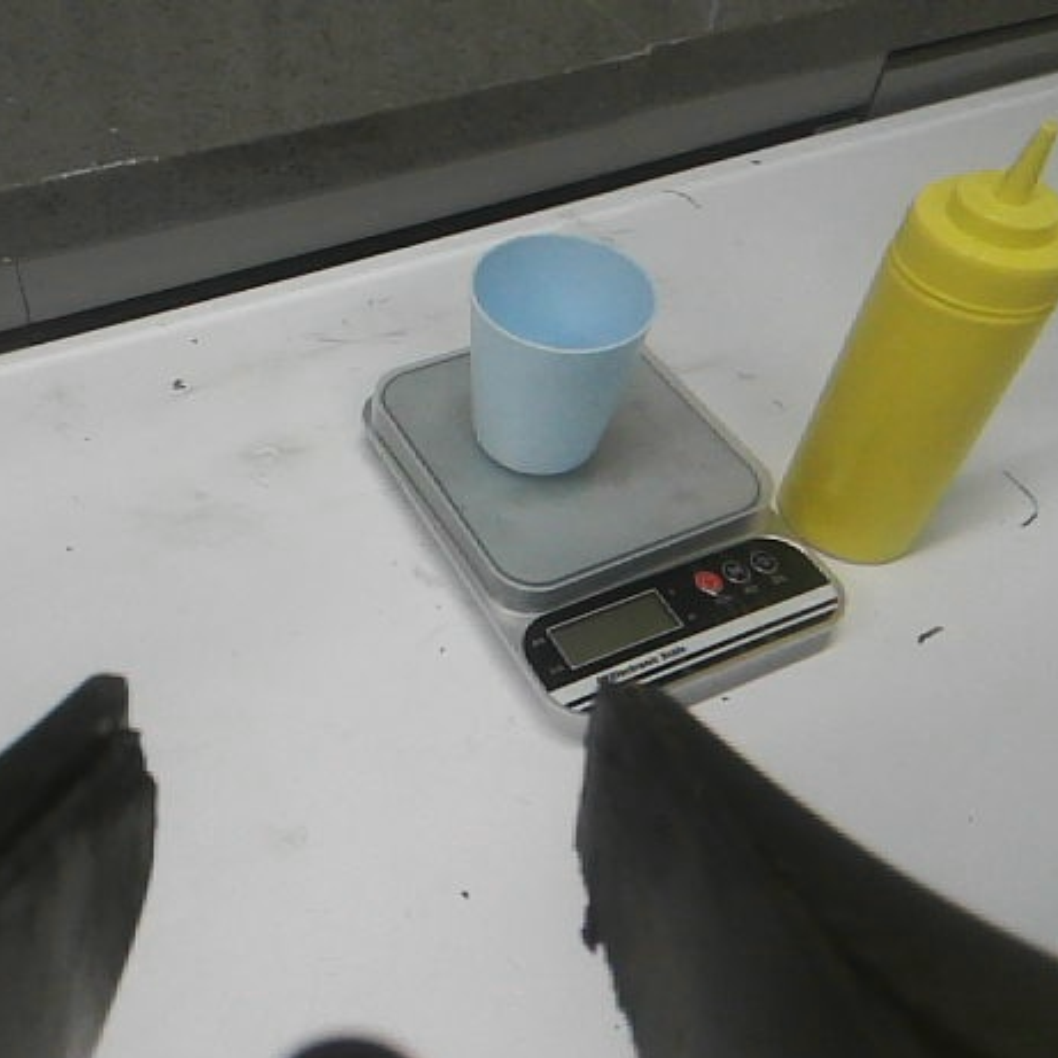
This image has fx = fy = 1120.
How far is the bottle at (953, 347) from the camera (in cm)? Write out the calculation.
Real size ≈ 6.4 cm
Edge pixels: (869, 296), (1010, 382)
Size in the image = √((1010 - 869)² + (382 - 296)²) = 165 px
Distance from the camera = focal length × real size / size in the image = 1120 × 6.4 / 165 = 43.4 cm
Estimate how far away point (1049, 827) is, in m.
0.430
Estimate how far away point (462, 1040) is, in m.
0.371
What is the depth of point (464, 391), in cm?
52.9
